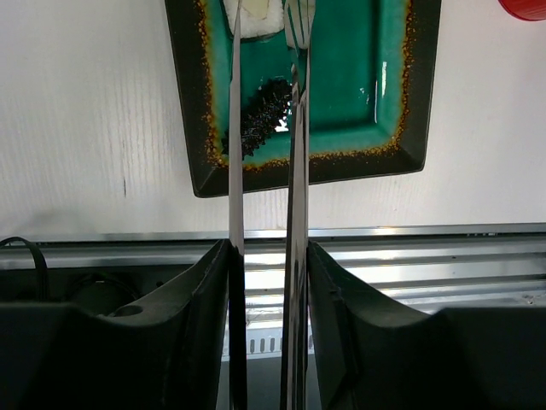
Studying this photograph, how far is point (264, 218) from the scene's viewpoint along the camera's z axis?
313mm

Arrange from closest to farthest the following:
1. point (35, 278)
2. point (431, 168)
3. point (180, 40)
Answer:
point (180, 40)
point (35, 278)
point (431, 168)

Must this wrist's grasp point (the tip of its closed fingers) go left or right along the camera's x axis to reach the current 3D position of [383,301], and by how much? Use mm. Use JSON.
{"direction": "right", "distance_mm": 29}

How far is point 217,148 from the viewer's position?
10.49 inches

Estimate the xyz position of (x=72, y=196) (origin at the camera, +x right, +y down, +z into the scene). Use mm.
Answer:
(-169, -10, 276)

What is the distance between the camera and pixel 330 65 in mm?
269

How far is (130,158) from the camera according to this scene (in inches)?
10.81

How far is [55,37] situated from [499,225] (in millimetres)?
452

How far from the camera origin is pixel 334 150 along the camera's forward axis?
288 millimetres

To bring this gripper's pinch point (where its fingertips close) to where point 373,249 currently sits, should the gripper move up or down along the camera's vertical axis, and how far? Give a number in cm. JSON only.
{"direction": "down", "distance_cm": 2.4}

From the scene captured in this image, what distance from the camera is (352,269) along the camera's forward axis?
13.78 inches

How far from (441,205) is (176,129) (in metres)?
0.270

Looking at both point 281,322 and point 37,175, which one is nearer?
point 37,175

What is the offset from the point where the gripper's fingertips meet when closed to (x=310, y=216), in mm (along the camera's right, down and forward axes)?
(36, -11, 171)

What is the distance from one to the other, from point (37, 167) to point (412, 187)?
33.4cm

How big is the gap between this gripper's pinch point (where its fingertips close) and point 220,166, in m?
0.139

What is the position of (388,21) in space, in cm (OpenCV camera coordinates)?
(9.1, -14.8, 26.2)

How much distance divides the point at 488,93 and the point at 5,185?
0.431 m

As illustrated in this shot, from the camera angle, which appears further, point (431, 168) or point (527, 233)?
point (527, 233)

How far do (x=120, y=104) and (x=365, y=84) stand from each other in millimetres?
200

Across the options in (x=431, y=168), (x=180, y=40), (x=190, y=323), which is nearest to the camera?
(x=190, y=323)

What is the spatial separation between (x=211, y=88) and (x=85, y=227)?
0.532ft

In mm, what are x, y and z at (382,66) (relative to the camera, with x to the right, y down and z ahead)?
(90, -117, 274)

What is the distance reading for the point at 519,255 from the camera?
385mm

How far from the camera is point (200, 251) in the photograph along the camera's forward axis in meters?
0.314

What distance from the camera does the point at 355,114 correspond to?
28.5 centimetres

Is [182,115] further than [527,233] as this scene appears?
No
